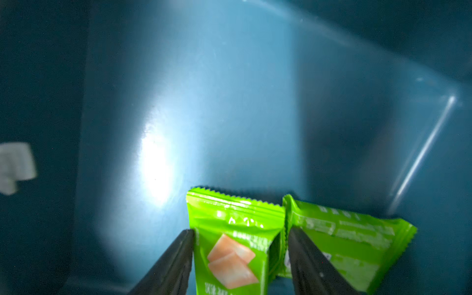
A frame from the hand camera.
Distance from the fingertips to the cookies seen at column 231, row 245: 0.9cm.
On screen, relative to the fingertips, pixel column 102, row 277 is lower.
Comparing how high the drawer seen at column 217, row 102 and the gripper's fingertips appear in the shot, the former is higher.
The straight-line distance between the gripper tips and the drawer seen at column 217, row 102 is 7.4cm.
